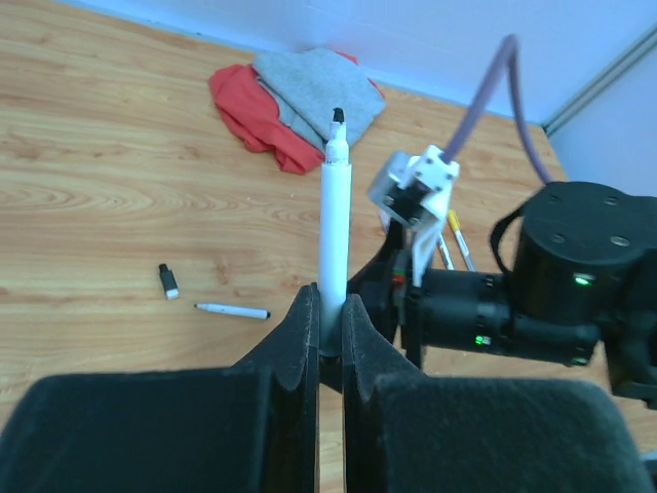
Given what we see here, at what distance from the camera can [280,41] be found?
710 millimetres

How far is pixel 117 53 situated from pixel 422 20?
0.509m

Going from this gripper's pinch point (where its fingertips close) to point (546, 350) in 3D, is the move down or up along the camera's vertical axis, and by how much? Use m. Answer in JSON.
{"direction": "down", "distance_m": 0.043}

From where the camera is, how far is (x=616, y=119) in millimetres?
880

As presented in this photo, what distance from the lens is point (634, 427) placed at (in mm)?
626

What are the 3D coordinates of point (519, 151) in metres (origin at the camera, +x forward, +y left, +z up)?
(0.889, -0.413, 0.220)

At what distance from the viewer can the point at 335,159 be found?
120 mm

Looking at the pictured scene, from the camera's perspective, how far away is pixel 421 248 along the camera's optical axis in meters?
0.255

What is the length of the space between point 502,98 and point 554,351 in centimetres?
82.1

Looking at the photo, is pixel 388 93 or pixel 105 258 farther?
pixel 388 93

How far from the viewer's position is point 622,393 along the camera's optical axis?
9.11 inches

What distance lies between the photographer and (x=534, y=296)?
220 millimetres

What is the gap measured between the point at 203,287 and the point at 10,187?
0.754 feet

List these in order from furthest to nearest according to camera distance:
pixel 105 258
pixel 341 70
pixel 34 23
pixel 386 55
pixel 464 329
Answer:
pixel 386 55 > pixel 341 70 > pixel 34 23 > pixel 105 258 > pixel 464 329

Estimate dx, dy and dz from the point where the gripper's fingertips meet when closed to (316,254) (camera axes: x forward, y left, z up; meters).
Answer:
(0.395, 0.024, 0.013)

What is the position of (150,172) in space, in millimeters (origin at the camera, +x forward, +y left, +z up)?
(503, 233, 99)

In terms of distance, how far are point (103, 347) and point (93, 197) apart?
0.177 meters

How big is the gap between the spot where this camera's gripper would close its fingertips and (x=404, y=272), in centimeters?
11.5

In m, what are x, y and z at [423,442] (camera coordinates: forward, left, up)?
(0.031, -0.007, -0.015)

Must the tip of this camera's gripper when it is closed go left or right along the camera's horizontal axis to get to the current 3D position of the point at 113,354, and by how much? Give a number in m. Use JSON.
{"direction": "left", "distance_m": 0.218}

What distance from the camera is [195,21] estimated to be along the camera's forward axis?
652 millimetres

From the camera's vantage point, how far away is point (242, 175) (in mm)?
557

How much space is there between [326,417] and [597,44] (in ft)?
3.359

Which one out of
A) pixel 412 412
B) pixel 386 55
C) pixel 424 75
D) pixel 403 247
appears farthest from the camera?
pixel 424 75

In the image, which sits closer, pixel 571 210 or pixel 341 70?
pixel 571 210

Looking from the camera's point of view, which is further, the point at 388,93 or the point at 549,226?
the point at 388,93
